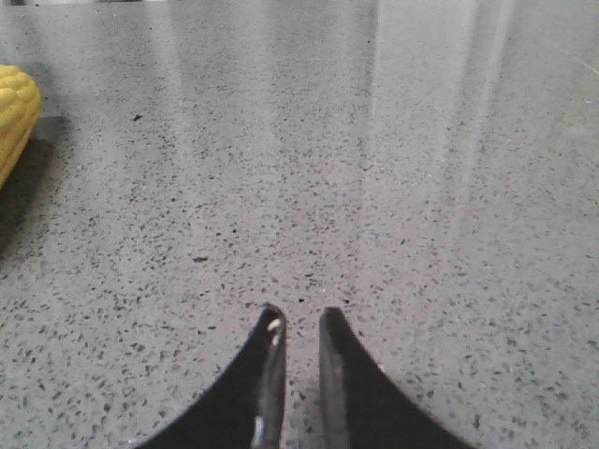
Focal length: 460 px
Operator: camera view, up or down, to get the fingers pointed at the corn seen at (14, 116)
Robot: up
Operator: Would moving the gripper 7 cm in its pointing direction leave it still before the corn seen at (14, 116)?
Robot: Yes
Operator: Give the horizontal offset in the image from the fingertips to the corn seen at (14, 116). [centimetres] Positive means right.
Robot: -14.8
